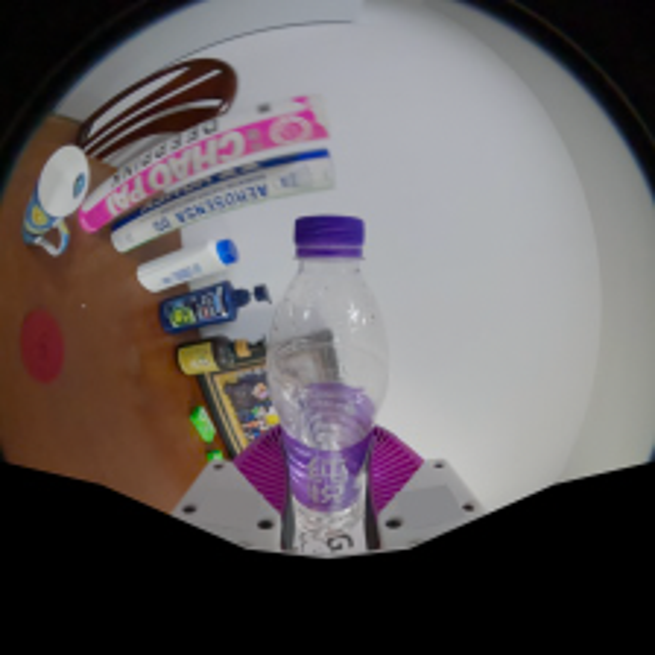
Input: What depth would a depth sensor at the camera report for the spot at pixel column 168, row 209?
Output: 11.5 in
Input: Which has more distance from the camera: the spot at pixel column 369, row 211 or the spot at pixel column 498, row 328?
Output: The spot at pixel column 498, row 328
Input: In three-dimensional space, how far apart are the spot at pixel column 238, row 451 and the white table at column 498, row 264?
Output: 36.0 in
Input: What's the distance between the spot at pixel column 369, row 211 and the spot at pixel column 498, row 328?
Output: 20.7 in
Input: Hey, which is nearer the camera, the spot at pixel column 489, row 372 or the spot at pixel column 238, row 451?
Output: The spot at pixel column 238, row 451
Input: How far do you reckon the spot at pixel column 168, row 209 is from the spot at pixel column 156, row 293?
Output: 8.7 in
Input: The white table at column 498, row 264 — depth?
Output: 24.7 in
Input: Does the spot at pixel column 156, row 293 sit beyond the 43 in mark from the camera?
Output: No
